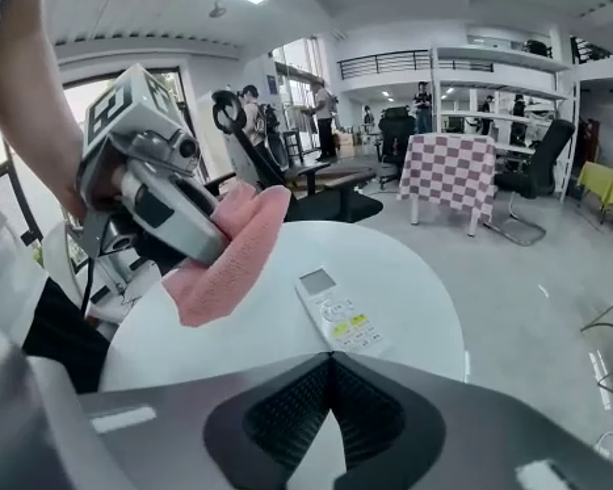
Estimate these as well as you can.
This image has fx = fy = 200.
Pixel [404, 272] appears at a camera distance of 0.238 metres.
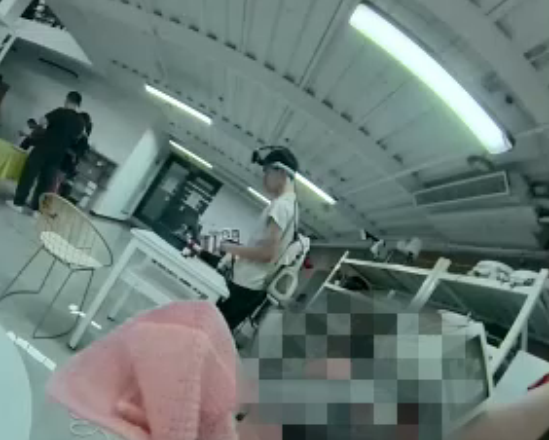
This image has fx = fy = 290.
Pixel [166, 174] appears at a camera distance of 4.203 metres.
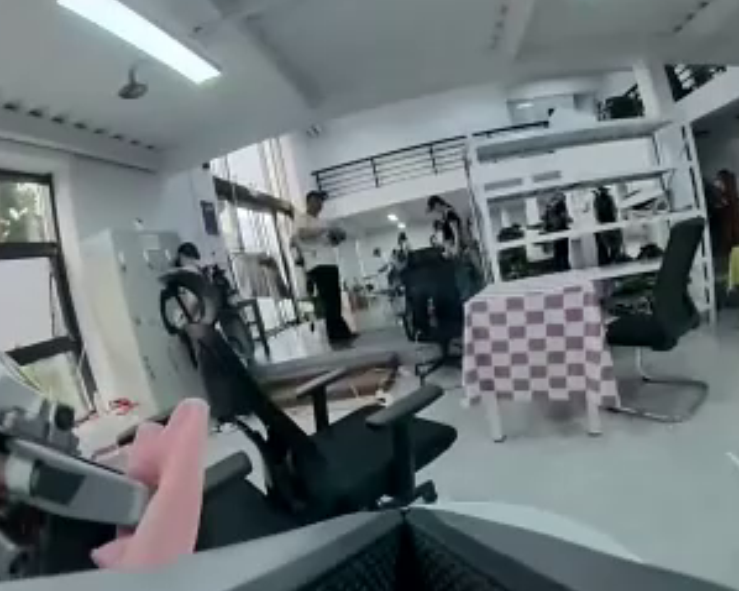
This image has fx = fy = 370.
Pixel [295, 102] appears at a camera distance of 3.698 metres.
